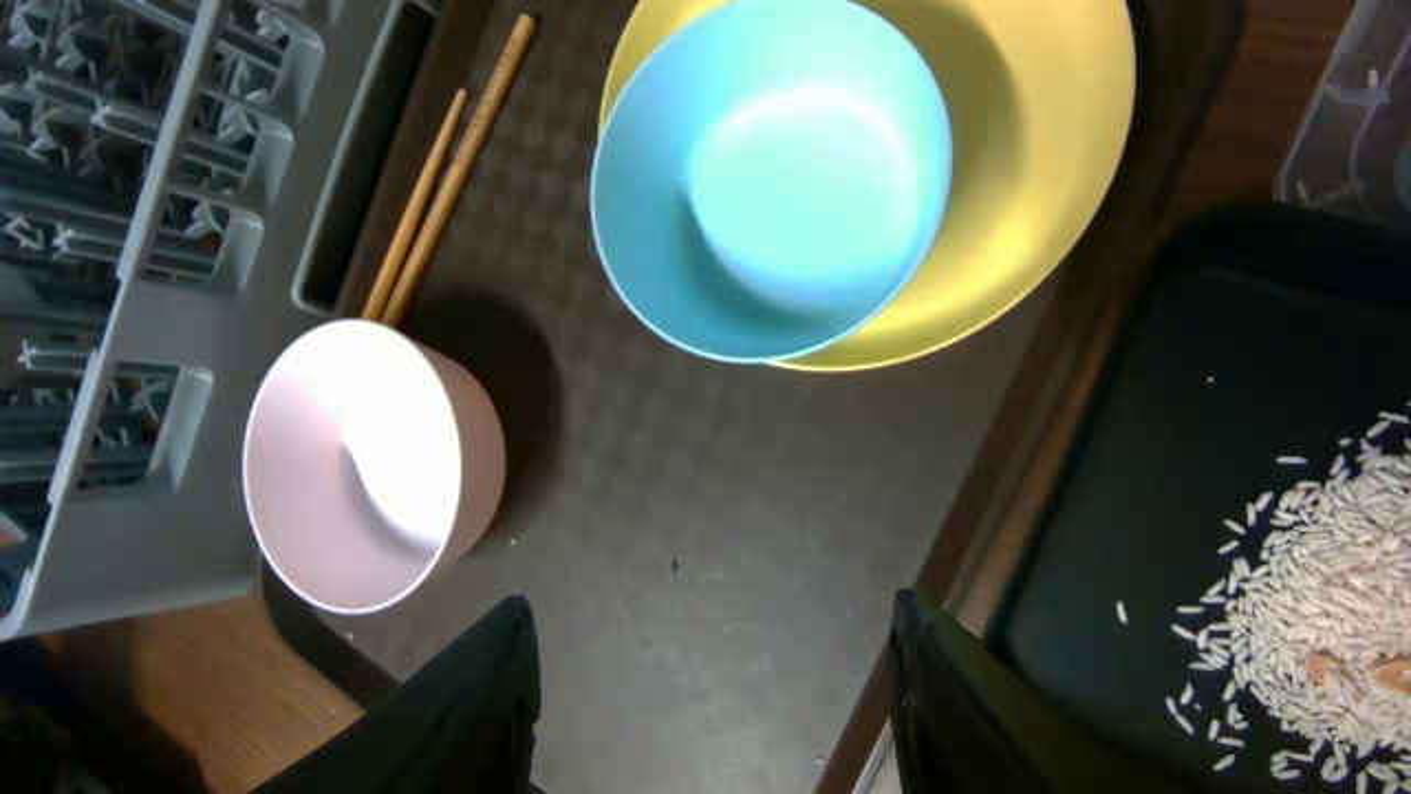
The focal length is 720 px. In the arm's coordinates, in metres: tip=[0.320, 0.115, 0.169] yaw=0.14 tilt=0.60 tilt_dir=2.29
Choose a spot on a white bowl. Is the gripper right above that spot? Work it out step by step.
White bowl: at (375, 440)
Going straight down, the gripper lands at: (872, 520)
Error right in the image ≈ -0.232 m
Error up in the image ≈ 0.028 m
Image right, in the arm's axes = (cos(yaw), sin(yaw)) = (cos(0.14), sin(0.14)) = (0.990, 0.140)
Image up, in the arm's axes = (-sin(yaw), cos(yaw)) = (-0.140, 0.990)
Move = error right * image right + error up * image up = -0.232 * (0.990, 0.140) + 0.028 * (-0.140, 0.990) = (-0.234, -0.005) m
New position = tip + move = (0.320, 0.115) + (-0.234, -0.005) = (0.086, 0.110) m
Distance to move = sqrt((-0.234)^2 + (-0.005)^2) = 0.234 m
Lined up (within 0.02 m)? 0.234 >= 0.02, so no
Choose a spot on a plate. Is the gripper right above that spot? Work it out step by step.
Plate: at (1030, 62)
Going straight down, the gripper lands at: (872, 520)
Error right in the image ≈ 0.055 m
Error up in the image ≈ 0.156 m
Image right, in the arm's axes = (cos(yaw), sin(yaw)) = (cos(0.14), sin(0.14)) = (0.990, 0.140)
Image up, in the arm's axes = (-sin(yaw), cos(yaw)) = (-0.140, 0.990)
Move = error right * image right + error up * image up = 0.055 * (0.990, 0.140) + 0.156 * (-0.140, 0.990) = (0.033, 0.162) m
New position = tip + move = (0.320, 0.115) + (0.033, 0.162) = (0.353, 0.277) m
Distance to move = sqrt(0.033^2 + 0.162^2) = 0.165 m
Lined up (within 0.02 m)? 0.165 >= 0.02, so no
